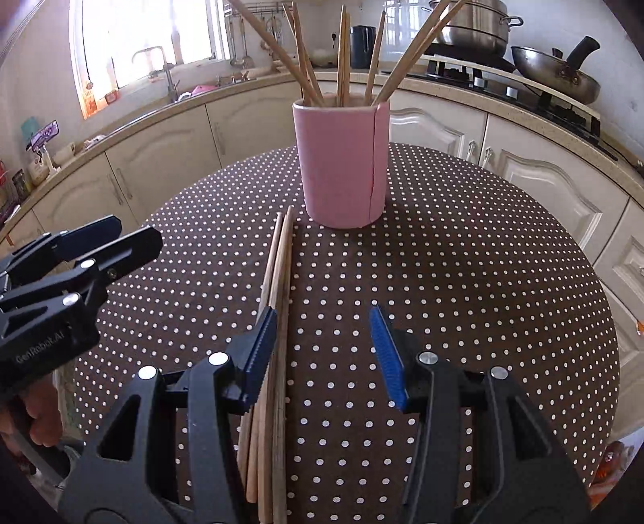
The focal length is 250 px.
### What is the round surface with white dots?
It is a table with a brown polka-dot covering.

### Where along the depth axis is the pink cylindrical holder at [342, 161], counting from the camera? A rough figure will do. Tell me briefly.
The depth is 182 mm.

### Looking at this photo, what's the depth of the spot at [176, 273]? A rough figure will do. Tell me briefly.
Estimated at 204 mm.

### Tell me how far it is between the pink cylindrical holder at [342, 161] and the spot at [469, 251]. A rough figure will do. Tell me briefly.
About 137 mm, straight-line.

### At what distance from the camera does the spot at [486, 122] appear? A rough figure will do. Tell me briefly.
437 mm from the camera.

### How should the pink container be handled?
Keep it upright so nothing spills out.

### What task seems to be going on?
The grippers seem to be putting wooden sticks into a pink holder.

